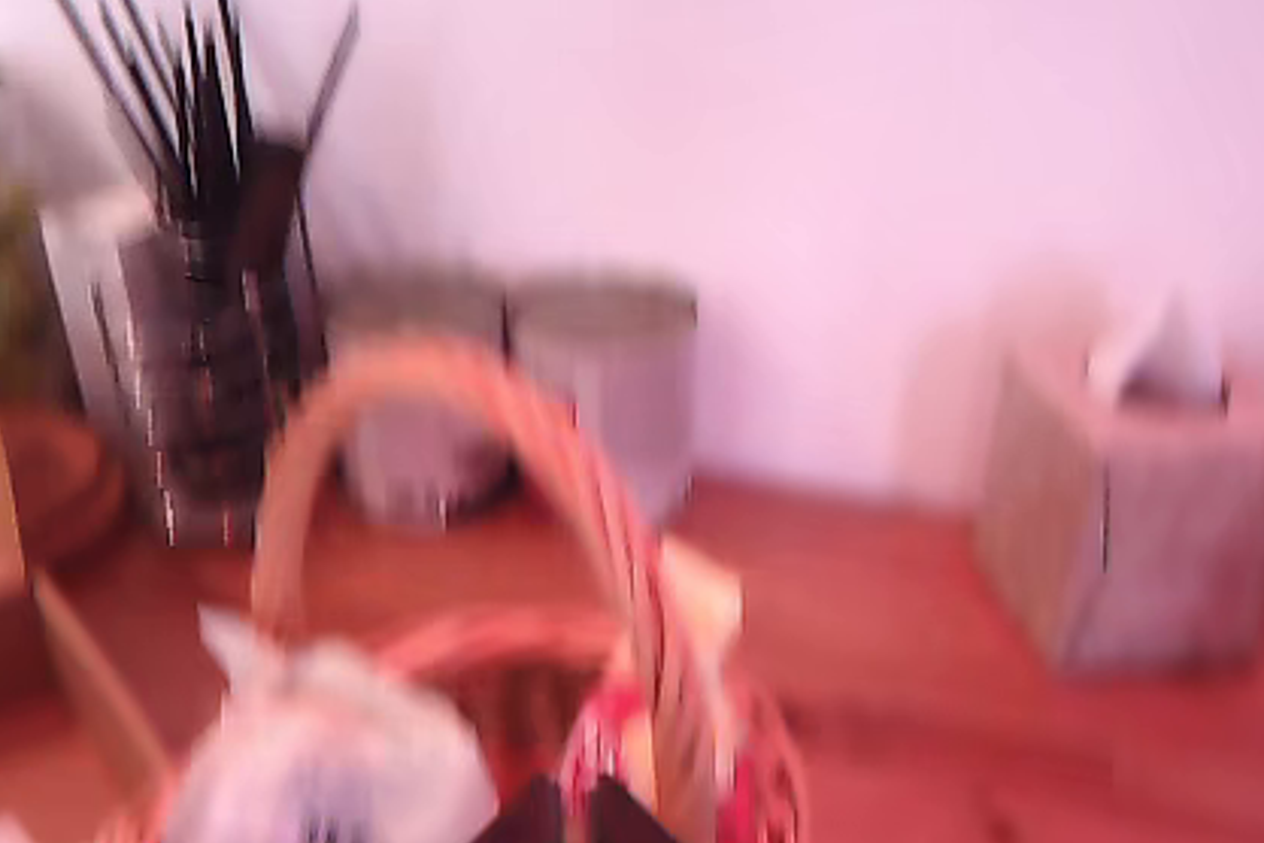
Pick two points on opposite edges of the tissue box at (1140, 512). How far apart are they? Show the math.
Physical span ≈ 12.2 cm
Edges: (1118, 667), (1156, 406)
Span in pixels = sqrt((1156 - 1118)^2 + (667 - 406)^2) = 264 px
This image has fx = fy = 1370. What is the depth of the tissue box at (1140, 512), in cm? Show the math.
Depth = focal length * physical span / span in pixels = 1370 * 12.2 / 264 = 63.3 cm
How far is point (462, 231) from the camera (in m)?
0.79
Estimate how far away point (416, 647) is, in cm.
44.9
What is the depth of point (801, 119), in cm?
68.3
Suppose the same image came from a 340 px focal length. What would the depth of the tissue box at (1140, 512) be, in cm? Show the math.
Depth = focal length * physical span / span in pixels = 340 * 12.2 / 264 = 15.7 cm
